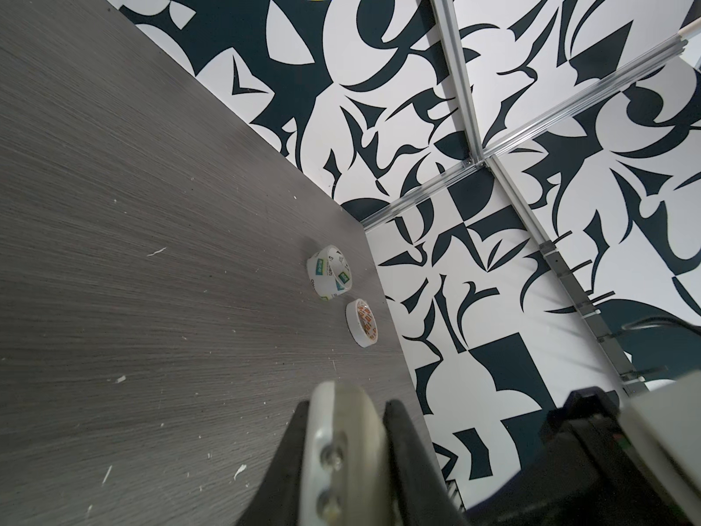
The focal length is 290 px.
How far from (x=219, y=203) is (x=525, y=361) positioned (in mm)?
765

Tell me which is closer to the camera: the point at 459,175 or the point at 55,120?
the point at 55,120

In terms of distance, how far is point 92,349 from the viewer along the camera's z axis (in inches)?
8.59

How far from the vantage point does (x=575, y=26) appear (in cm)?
62.6

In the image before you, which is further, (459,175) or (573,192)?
(459,175)

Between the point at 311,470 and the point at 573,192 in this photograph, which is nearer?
the point at 311,470

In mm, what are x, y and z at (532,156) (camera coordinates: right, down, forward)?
(528, -290, 848)

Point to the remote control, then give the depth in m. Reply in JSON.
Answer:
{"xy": [341, 455], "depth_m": 0.067}

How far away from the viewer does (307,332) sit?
18.40 inches

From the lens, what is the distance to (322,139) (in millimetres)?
700

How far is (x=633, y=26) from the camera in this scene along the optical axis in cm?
66.3

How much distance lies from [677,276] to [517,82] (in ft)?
1.77

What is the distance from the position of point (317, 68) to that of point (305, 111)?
0.295 feet

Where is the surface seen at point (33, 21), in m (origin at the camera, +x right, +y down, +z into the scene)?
(-0.306, -0.217, 0.271)

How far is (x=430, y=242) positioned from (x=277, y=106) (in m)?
0.58

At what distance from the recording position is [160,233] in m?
0.30

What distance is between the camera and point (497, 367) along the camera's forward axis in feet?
2.51

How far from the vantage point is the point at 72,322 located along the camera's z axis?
0.701ft
